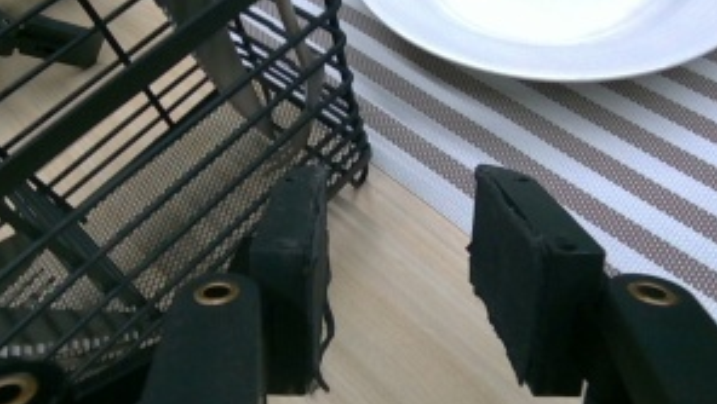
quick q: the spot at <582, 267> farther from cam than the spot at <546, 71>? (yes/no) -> No
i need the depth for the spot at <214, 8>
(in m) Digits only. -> 0.113
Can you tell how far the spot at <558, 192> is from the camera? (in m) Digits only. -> 0.228
